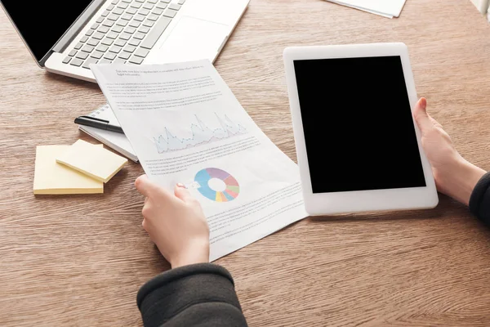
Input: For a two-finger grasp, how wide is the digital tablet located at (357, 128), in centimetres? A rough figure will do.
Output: ~17 centimetres
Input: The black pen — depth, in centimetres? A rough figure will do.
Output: ~104 centimetres
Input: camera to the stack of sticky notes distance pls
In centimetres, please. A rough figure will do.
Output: ~99 centimetres
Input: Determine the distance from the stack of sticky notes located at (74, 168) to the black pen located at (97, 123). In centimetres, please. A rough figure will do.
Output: ~8 centimetres
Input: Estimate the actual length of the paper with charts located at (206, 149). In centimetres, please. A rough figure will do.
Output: ~30 centimetres
